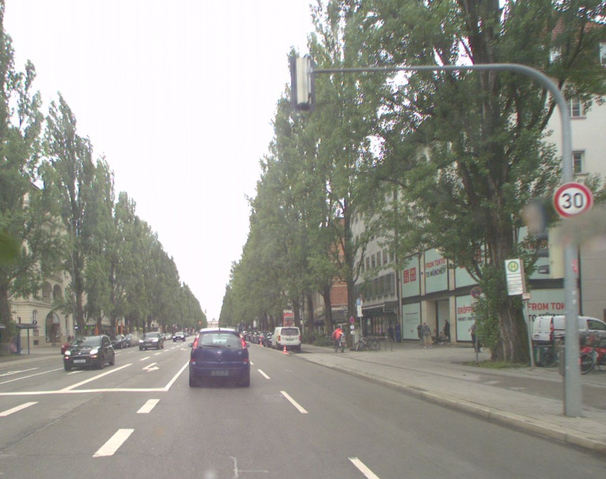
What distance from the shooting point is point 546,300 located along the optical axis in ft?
100

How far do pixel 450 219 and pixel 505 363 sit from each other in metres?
5.39

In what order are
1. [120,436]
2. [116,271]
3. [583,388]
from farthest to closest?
[116,271]
[583,388]
[120,436]

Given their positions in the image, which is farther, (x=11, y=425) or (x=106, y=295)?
(x=106, y=295)

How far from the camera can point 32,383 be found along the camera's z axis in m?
12.7

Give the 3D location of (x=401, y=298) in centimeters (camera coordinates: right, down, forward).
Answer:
(867, 560, 4426)

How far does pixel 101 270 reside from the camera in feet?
164

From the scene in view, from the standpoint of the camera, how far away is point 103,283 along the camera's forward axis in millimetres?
60374

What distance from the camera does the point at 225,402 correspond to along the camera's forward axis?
8942 mm

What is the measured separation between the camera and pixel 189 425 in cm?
669

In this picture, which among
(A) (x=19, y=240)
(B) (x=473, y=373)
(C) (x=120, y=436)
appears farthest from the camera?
(A) (x=19, y=240)

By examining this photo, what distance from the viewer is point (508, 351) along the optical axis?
1694 centimetres

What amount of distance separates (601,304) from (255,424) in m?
30.2

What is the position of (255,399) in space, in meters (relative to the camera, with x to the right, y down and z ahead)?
(-1.07, 3.50, 9.64)

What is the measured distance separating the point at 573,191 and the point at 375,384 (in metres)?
6.73

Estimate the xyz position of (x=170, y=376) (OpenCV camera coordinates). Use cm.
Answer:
(-442, 444, 1403)

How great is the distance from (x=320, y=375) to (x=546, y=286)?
20703 mm

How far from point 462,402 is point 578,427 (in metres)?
2.38

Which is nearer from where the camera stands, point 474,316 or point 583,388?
point 583,388

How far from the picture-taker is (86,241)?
51278 millimetres

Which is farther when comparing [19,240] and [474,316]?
[19,240]

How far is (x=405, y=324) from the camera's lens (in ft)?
142

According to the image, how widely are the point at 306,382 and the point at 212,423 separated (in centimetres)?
642
